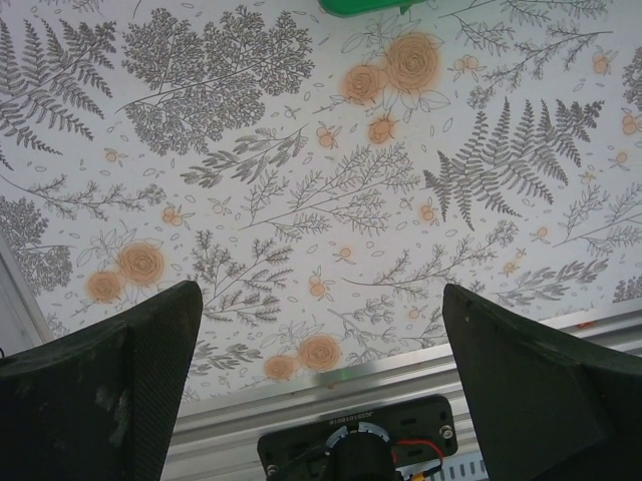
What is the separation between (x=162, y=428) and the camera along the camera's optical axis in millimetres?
110

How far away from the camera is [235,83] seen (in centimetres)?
30.7

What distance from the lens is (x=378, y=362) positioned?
382 mm

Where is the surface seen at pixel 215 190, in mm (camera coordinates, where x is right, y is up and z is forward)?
(-85, 42, 329)

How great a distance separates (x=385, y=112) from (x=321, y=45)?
72 millimetres

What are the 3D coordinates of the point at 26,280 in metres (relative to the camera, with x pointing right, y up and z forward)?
(-0.257, -0.034, 0.344)

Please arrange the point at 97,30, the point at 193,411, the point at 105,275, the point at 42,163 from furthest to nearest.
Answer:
the point at 193,411
the point at 105,275
the point at 42,163
the point at 97,30

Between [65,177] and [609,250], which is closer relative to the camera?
[65,177]

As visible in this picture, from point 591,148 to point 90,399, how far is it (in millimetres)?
394

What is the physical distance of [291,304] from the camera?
36.1cm

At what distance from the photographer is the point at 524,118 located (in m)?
0.323

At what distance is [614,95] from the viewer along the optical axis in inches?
12.61

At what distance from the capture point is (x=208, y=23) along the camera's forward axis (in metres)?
0.294

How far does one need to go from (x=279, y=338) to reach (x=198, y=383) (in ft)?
0.307

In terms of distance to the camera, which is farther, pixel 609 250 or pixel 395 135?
pixel 609 250

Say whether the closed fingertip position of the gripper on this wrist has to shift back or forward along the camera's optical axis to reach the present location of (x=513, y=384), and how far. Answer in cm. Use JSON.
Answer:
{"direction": "back", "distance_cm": 5.0}

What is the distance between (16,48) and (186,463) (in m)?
0.405

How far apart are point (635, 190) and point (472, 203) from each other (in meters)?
0.146

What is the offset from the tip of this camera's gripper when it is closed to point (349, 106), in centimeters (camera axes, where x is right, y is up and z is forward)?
(2.5, 12.7, 16.6)

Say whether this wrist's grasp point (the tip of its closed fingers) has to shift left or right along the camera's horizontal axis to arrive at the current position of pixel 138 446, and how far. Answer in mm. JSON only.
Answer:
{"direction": "left", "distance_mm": 45}

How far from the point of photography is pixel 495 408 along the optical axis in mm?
108

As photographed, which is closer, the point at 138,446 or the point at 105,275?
the point at 138,446

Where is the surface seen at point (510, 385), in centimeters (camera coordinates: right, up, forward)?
(5.0, -3.7, 10.0)

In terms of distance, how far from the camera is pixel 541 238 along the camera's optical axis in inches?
13.88

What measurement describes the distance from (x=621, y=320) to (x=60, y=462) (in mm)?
466

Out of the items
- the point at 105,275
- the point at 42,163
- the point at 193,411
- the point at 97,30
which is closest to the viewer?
the point at 97,30

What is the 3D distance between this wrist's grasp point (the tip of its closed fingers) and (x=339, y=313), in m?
0.222
